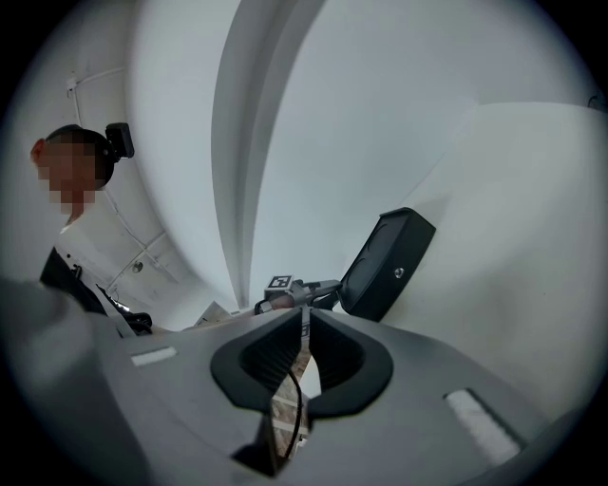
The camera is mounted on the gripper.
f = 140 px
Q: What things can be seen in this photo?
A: A person wearing a dark cap with a device on it, a black box-like object, a black-and-white square marker, grey gripper parts and pale walls.
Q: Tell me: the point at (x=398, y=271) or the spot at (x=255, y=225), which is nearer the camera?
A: the point at (x=398, y=271)
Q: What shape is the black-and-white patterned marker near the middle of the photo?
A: Square
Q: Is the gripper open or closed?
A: It looks nearly closed.
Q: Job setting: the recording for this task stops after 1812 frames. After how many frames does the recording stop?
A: 1812 frames
